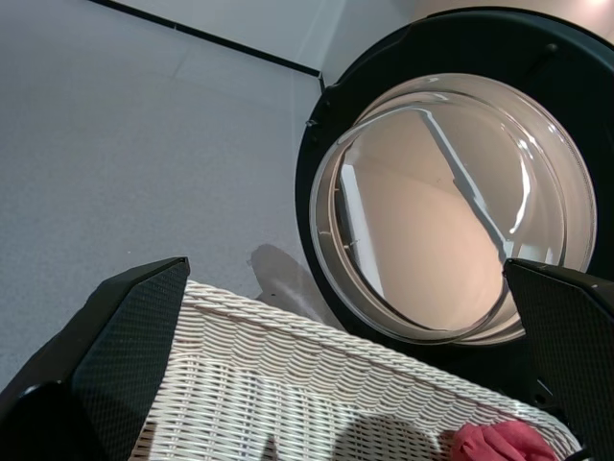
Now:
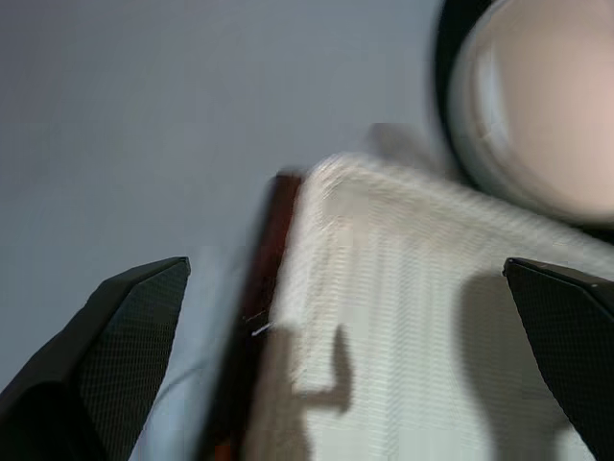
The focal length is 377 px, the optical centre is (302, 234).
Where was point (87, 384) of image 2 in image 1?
on the gripper
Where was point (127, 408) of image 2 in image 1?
on the gripper
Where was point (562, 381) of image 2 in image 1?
on the gripper
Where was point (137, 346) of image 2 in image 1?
on the gripper
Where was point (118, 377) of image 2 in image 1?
on the gripper
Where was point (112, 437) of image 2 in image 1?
on the gripper
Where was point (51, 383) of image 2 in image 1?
on the gripper
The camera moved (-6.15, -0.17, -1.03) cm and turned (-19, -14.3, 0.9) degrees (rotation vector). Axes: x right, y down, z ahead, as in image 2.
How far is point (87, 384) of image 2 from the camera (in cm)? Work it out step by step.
Match in image 1: it moves with the camera, so can't triangulate
Depth by eye ≈ 6.4 cm
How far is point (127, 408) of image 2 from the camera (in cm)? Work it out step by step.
Match in image 1: it moves with the camera, so can't triangulate
Depth by eye ≈ 7.7 cm
